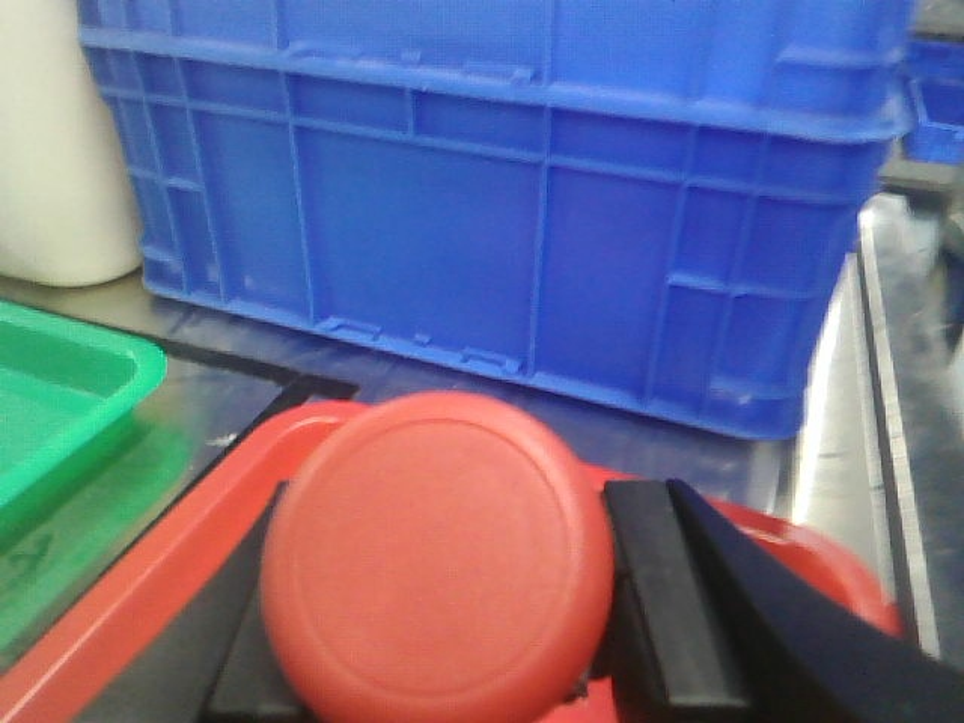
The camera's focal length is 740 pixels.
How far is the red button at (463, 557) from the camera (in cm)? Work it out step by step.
Real size ≈ 3.8 cm
Edges: (265, 557), (610, 557)
Size in the image = 610 − 265 = 345 px
Distance = focal length × real size / size in the image = 740 × 3.8 / 345 = 8.2 cm
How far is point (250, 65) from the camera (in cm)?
37.8
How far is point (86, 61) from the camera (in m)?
0.433
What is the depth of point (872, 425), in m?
0.390
